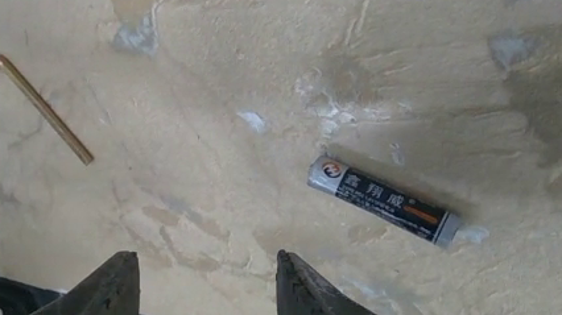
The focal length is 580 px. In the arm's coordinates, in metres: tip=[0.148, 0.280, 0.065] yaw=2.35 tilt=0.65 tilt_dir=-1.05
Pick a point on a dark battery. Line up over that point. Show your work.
Dark battery: pixel (339, 179)
Going straight down, the gripper lands at: (300, 173)
Error right in the image ≈ 0.015 m
Error up in the image ≈ 0.006 m
Image right, in the arm's axes = (cos(yaw), sin(yaw)) = (cos(2.35), sin(2.35)) = (-0.703, 0.711)
Image up, in the arm's axes = (-sin(yaw), cos(yaw)) = (-0.711, -0.703)
Move = error right × image right + error up × image up = 0.015 × (-0.703, 0.711) + 0.006 × (-0.711, -0.703) = (-0.015, 0.006) m
Goal = tip + move = (0.148, 0.280) + (-0.015, 0.006) = (0.133, 0.286) m
Distance to move = √((-0.015)² + 0.006²) = 0.016 m
Lined up to begin with (within 0.02 m)? 0.016 < 0.02, so yes
